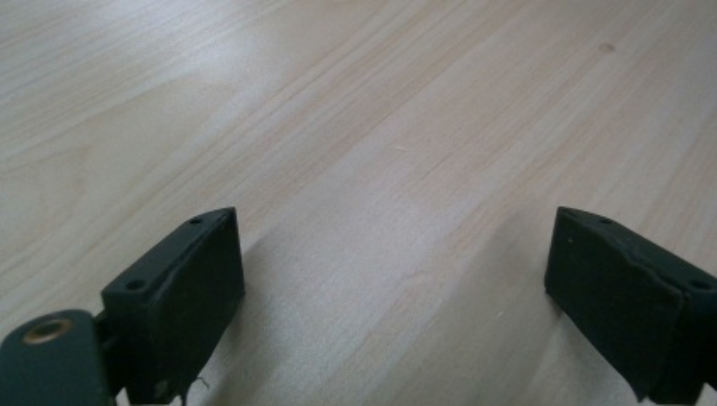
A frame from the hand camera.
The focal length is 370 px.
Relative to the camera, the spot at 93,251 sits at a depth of 11.0 centimeters.
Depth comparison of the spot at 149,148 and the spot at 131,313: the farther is the spot at 149,148.
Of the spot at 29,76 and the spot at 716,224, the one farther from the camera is the spot at 29,76.
